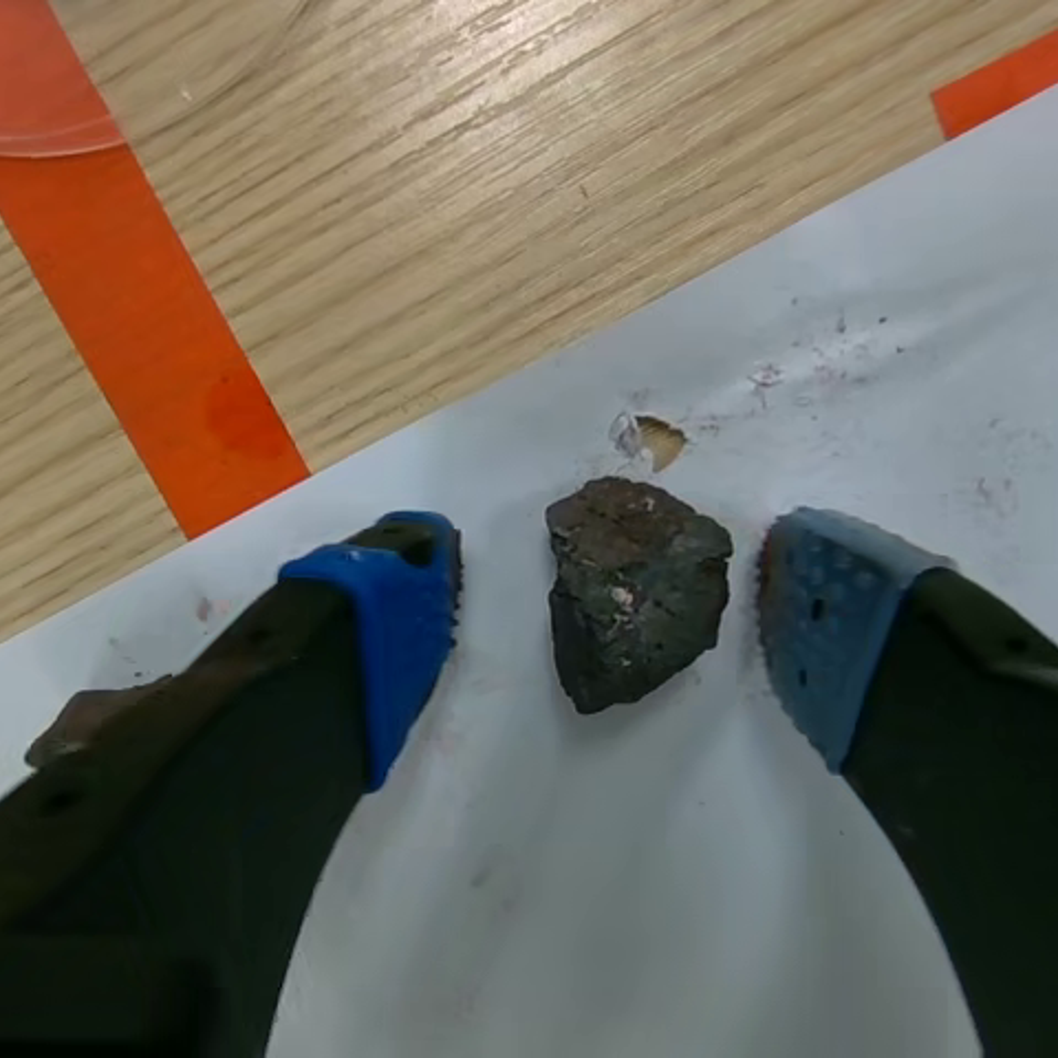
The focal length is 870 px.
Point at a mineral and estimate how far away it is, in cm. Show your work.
Position in the image: (638, 589)
Opposite edges: (636, 482), (646, 693)
Apparent size = sqrt((646 - 636)**2 + (693 - 482)**2) = 211 px
True size ~ 2.7 cm
Depth = focal length * true size / apparent size = 870 * 2.7 / 211 = 11.1 cm
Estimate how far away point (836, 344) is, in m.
0.115
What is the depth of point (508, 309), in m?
0.117
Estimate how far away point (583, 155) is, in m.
0.114
